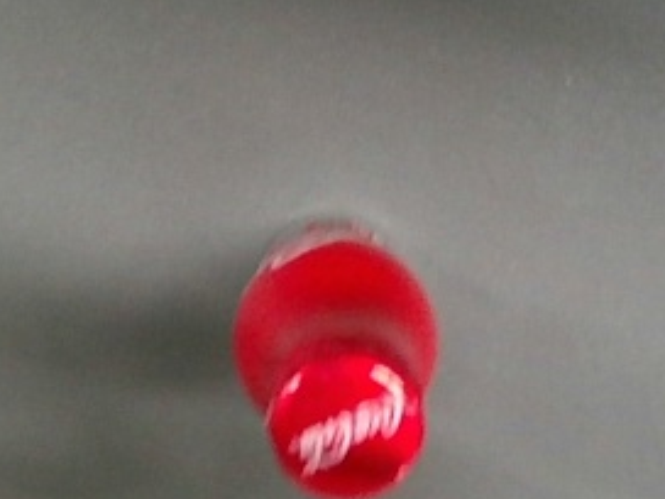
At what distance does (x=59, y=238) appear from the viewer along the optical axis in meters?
0.335

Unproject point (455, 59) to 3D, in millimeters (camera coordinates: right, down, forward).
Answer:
(45, -69, 339)

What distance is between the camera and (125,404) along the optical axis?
1.119 feet

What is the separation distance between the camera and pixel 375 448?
0.167 m

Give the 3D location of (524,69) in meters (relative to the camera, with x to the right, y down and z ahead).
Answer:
(0.070, -0.066, 0.341)

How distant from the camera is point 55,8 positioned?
12.98 inches

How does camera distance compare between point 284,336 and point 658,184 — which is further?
point 658,184

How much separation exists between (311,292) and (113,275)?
146 millimetres

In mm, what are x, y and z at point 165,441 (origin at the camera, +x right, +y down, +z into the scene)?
(-61, 69, 343)

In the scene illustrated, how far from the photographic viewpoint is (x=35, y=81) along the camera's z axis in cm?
33.1

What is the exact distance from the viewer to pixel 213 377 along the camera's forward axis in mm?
342

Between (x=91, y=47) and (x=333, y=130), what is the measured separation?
3.55 inches

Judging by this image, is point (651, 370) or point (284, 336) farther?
point (651, 370)

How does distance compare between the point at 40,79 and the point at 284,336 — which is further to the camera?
the point at 40,79

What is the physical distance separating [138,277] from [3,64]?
0.088 meters

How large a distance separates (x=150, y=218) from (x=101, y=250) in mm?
21

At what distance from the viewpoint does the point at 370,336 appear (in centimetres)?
18.3

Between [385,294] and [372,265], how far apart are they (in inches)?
0.76

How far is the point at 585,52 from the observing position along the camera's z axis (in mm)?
342

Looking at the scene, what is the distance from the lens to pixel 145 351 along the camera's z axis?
0.340m

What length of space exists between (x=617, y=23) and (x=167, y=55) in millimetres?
164
